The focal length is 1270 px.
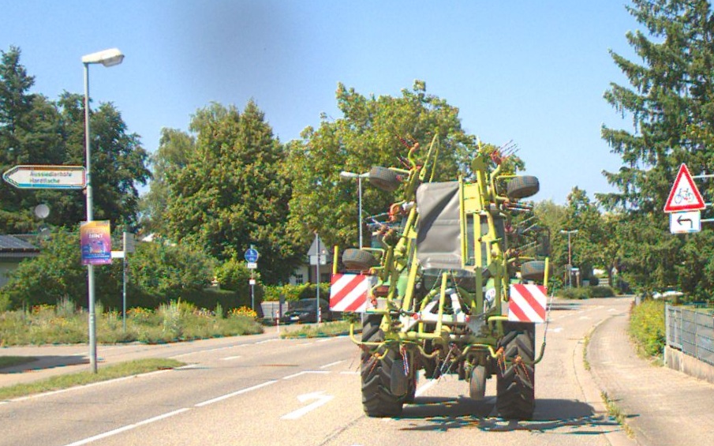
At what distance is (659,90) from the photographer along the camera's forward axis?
189 feet

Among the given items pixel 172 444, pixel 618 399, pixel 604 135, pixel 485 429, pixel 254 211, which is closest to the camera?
pixel 172 444

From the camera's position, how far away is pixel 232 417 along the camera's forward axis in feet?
56.4

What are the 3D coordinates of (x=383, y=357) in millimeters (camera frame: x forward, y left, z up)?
(15084, -320, -1512)

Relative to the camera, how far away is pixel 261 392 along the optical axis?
843 inches

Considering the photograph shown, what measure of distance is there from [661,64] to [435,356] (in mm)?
39849

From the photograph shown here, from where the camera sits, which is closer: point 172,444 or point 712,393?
point 172,444

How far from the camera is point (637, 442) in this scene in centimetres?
1392

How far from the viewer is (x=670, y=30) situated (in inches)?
2094

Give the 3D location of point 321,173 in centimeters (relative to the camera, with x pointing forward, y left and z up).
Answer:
(6000, 162, 219)

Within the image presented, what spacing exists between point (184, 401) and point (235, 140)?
60.0 m

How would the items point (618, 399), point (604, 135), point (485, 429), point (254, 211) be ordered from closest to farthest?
1. point (485, 429)
2. point (618, 399)
3. point (604, 135)
4. point (254, 211)

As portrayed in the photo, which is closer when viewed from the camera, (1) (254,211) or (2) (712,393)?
(2) (712,393)

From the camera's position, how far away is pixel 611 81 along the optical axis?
54.9 m

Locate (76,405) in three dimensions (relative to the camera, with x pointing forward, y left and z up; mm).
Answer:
(19448, 4194, -2616)

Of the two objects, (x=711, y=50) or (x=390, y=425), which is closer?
(x=390, y=425)

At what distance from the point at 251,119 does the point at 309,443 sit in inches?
2546

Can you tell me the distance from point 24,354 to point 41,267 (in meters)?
22.2

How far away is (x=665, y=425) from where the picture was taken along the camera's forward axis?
1541 cm

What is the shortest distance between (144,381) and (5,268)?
4748 cm

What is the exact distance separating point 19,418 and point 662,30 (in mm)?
41451

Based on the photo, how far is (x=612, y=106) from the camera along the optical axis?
54904 mm

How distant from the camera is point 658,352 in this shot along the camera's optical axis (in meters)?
31.0
